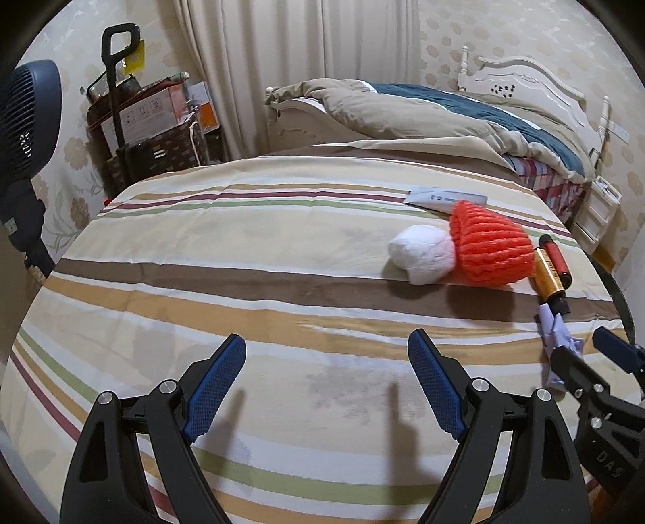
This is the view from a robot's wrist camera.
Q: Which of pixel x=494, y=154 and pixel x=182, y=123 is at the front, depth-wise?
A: pixel x=494, y=154
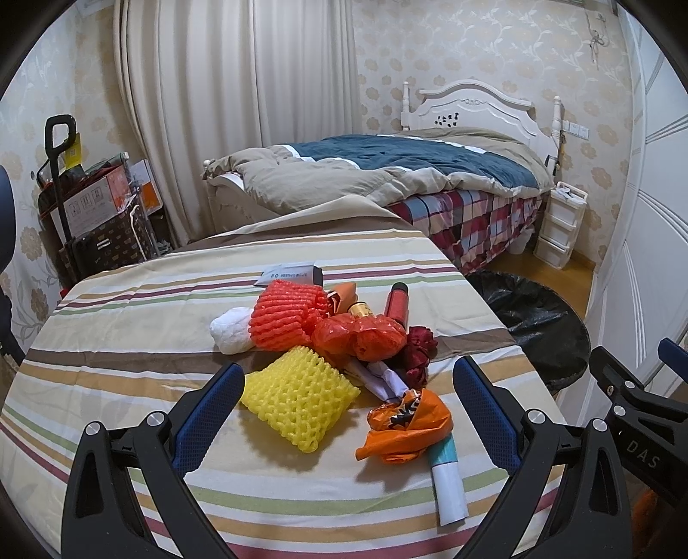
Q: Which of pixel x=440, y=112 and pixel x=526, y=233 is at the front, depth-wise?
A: pixel x=526, y=233
